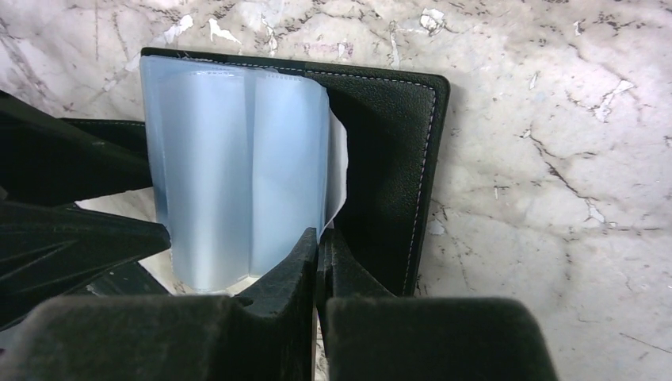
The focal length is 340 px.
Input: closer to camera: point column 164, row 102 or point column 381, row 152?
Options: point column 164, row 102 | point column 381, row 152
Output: point column 381, row 152
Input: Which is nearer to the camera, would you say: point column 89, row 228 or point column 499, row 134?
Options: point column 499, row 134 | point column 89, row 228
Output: point column 499, row 134
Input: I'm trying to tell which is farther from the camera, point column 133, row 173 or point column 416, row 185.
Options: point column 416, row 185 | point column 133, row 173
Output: point column 133, row 173
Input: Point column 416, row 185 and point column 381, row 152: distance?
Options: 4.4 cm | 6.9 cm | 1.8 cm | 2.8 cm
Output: 1.8 cm
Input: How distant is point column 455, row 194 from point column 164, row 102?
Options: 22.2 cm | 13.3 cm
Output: 13.3 cm
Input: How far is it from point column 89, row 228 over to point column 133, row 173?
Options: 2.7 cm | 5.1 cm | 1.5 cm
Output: 5.1 cm
